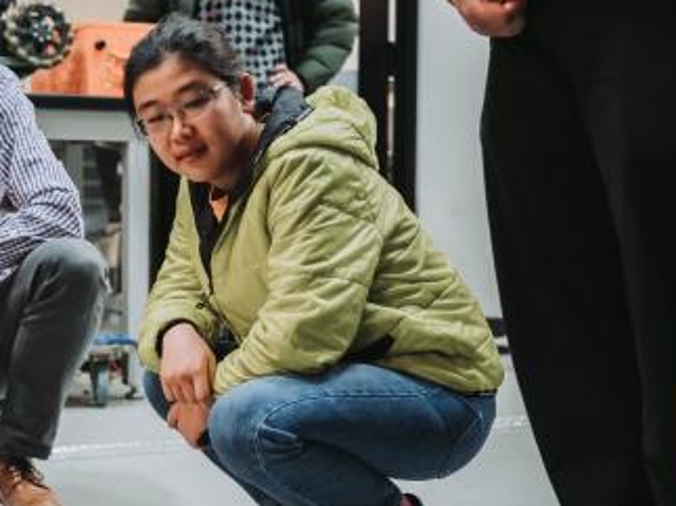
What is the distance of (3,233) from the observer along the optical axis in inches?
67.8

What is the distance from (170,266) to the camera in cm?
158

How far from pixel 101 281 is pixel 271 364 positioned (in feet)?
1.68

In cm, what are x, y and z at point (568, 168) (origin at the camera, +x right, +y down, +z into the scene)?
(20, -7, 108)

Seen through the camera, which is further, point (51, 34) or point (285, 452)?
point (51, 34)

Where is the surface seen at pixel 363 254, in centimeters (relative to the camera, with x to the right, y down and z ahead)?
(3, 0, 133)

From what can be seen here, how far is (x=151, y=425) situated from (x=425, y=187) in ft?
4.04

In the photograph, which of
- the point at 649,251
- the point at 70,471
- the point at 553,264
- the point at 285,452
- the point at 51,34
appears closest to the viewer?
the point at 649,251

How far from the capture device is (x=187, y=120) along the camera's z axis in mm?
1379

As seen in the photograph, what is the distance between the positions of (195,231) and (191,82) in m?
0.25

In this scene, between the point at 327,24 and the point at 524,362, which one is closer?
the point at 524,362

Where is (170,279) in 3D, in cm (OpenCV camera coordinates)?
(-22, 3, 157)

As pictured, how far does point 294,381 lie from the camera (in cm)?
132

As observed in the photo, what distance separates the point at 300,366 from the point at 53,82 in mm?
2157

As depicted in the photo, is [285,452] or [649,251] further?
[285,452]

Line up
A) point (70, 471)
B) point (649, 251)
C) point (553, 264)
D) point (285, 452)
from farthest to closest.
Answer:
point (70, 471) → point (285, 452) → point (553, 264) → point (649, 251)

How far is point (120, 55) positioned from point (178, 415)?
1902 mm

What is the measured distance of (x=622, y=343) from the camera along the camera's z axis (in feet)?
3.58

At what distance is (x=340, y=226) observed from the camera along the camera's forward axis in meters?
1.34

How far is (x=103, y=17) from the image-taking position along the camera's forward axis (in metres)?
5.40

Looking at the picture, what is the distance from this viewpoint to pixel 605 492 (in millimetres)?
1073

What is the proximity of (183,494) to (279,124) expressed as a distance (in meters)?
0.82

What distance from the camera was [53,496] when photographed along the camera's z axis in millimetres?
1767
